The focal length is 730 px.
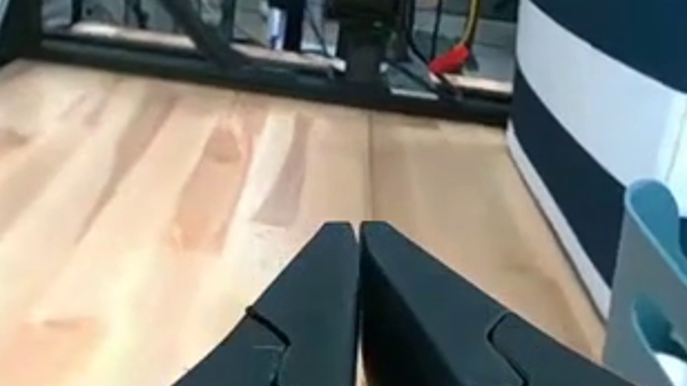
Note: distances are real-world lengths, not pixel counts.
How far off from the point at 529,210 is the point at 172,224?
0.280m

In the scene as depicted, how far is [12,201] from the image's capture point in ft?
1.560

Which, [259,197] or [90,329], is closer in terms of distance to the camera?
[90,329]

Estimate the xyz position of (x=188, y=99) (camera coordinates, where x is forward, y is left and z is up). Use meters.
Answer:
(0.703, 0.153, 0.092)

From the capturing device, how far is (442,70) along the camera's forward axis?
2.558 feet

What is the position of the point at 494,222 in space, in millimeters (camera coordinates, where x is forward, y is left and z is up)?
(560, -112, -21)

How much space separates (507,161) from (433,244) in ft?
0.638

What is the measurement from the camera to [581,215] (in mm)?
484

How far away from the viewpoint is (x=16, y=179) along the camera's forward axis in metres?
0.502

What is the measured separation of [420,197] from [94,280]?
0.268 m

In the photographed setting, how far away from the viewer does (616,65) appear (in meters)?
0.410

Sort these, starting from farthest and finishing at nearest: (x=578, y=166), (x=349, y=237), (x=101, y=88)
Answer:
1. (x=101, y=88)
2. (x=578, y=166)
3. (x=349, y=237)

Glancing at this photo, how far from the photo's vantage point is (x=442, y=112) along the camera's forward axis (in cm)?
76.2

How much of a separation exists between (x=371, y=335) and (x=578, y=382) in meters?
0.034

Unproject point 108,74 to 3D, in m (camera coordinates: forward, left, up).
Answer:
(0.736, 0.244, 0.123)

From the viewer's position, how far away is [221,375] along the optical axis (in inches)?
2.54

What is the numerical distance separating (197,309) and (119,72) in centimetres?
42.3

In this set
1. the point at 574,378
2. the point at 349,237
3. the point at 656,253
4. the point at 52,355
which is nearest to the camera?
the point at 574,378

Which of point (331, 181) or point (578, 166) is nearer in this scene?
point (578, 166)

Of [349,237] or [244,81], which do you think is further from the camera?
[244,81]

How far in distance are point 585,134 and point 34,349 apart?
34.0cm

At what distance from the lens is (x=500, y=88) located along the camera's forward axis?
83.4 cm

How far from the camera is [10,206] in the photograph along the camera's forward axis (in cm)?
46.9
